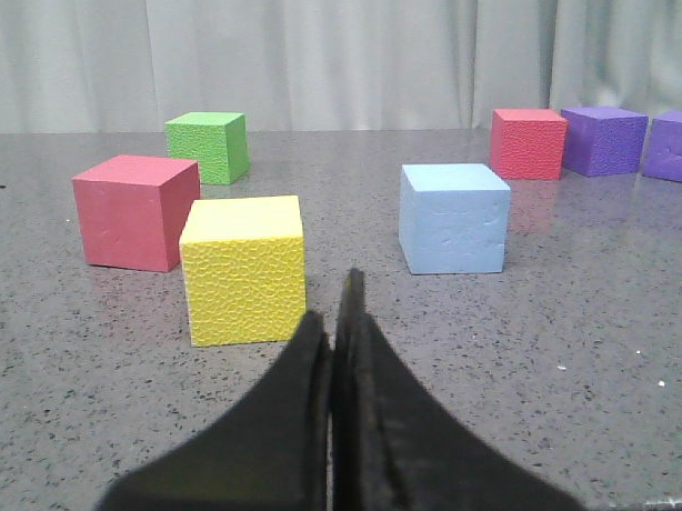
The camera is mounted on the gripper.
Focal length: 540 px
Need depth of pixel (379, 448) from the camera.
Answer:
Its depth is about 72 millimeters.
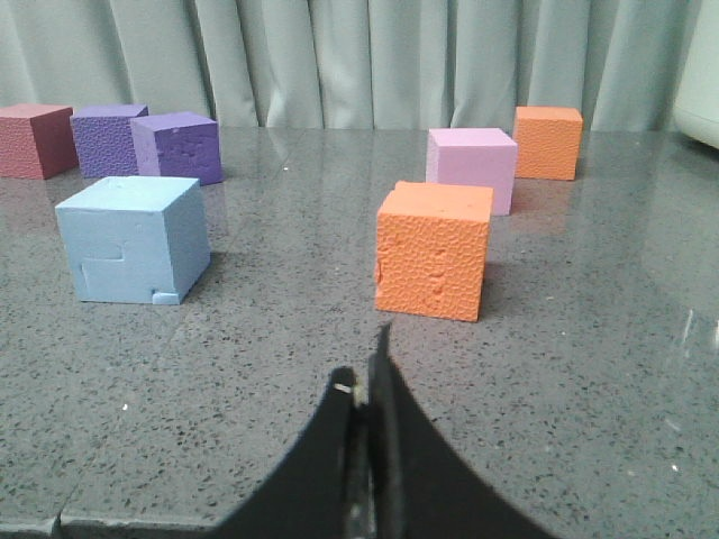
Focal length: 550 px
Need depth of the orange cube at pixel (434, 252) from the camera.
Answer:
Its depth is about 296 millimeters.
